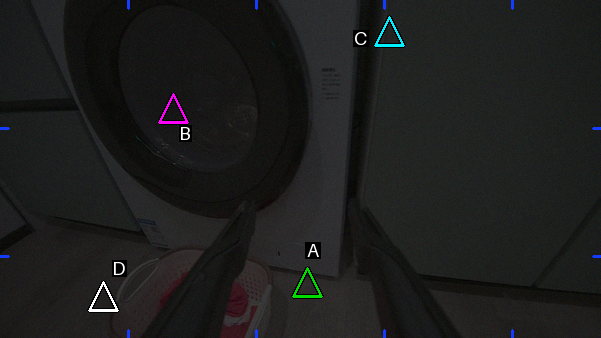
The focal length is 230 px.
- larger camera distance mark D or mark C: mark D
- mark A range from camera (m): 0.65
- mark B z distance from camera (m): 0.49
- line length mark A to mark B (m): 0.56
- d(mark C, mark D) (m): 0.94
